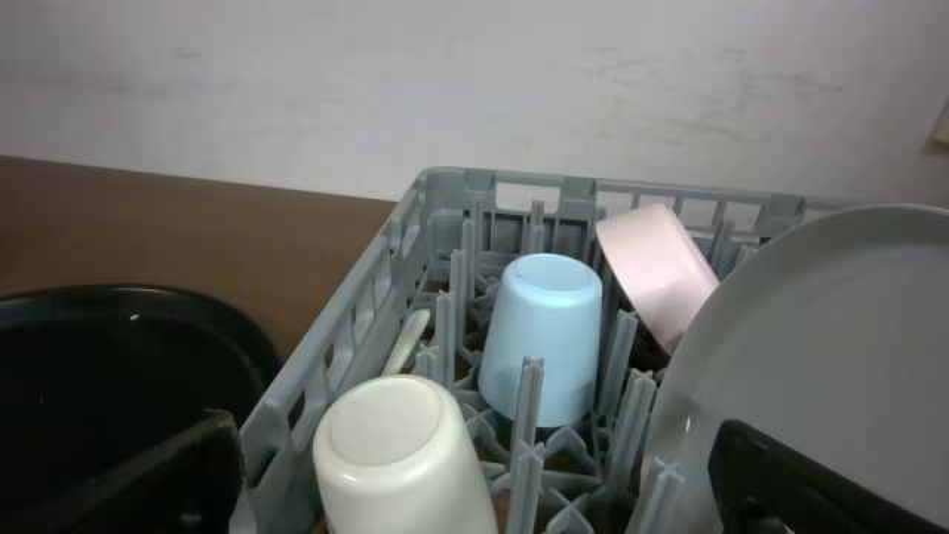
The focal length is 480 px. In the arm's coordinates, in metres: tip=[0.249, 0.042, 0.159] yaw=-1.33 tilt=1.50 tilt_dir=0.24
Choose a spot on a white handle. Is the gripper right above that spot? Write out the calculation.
White handle: pixel (404, 341)
Where the gripper would land: below the image
Gap right in the image ≈ -0.045 m
Gap up in the image ≈ 0.211 m
Image right, in the arm's axes = (cos(yaw), sin(yaw)) = (cos(-1.33), sin(-1.33)) = (0.238, -0.971)
Image up, in the arm's axes = (-sin(yaw), cos(yaw)) = (0.971, 0.238)
Move = gap right × image right + gap up × image up = -0.045 × (0.238, -0.971) + 0.211 × (0.971, 0.238) = (0.194, 0.094) m
Target = tip + move = (0.249, 0.042) + (0.194, 0.094) = (0.443, 0.136) m
Distance to move = √(0.194² + 0.094²) = 0.216 m
Lined up (within 0.02 m)? 0.216 ≥ 0.02, so no
